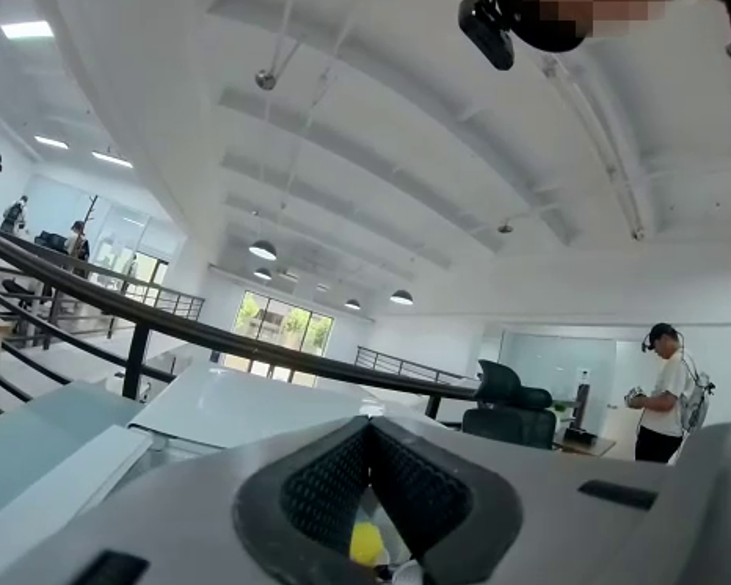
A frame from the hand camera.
The depth of pixel x=283, y=303 is 5.4 m.
Relative to the camera, pixel x=209, y=259 sits at a depth of 5.1 m.
The estimated depth of pixel x=501, y=435 from the camera is 0.8 m.
From where the picture was taken, pixel x=447, y=247 is about 4.9 m away.
The z-distance from the camera to pixel x=289, y=273 is 5.7 m.
The camera is separated from pixel x=510, y=188 by 2.8 m.
From where the picture was taken, pixel x=381, y=262 is about 5.9 m away.
A straight line from pixel x=510, y=188 to pixel x=209, y=259 would be 6.2 m long.
